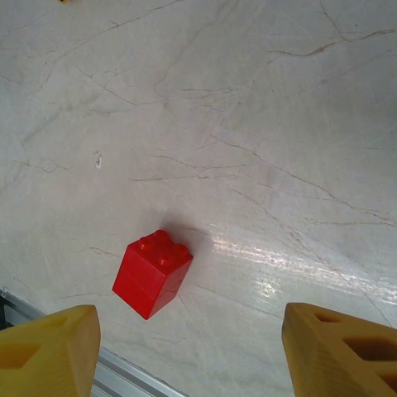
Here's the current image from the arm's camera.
* **the loose red brick at 152,273 horizontal offset from tool tip:** left 2.1 cm
* **remaining stroke from fingertips to the loose red brick at 152,273:** 8.4 cm
